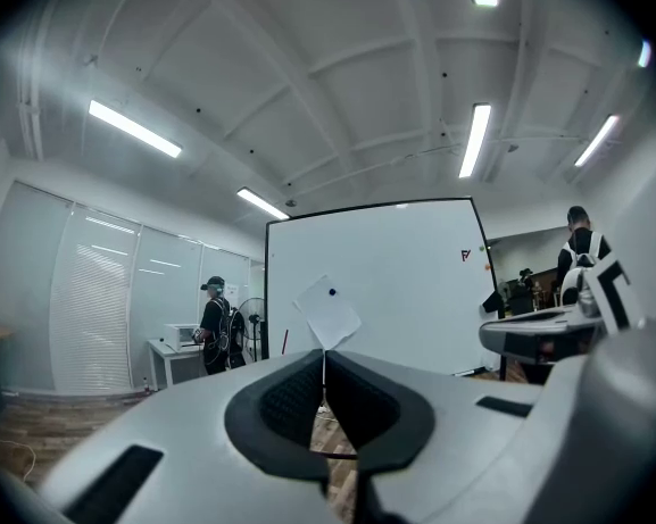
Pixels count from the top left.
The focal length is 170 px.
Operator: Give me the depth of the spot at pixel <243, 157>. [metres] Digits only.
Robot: 2.605
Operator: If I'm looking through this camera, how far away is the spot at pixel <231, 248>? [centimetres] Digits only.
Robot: 354.5
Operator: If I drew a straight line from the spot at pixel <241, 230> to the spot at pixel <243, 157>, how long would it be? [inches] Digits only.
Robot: 70.4
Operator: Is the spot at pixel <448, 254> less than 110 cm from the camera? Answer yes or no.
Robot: Yes.
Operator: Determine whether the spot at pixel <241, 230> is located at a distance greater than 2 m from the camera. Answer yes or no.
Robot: Yes.
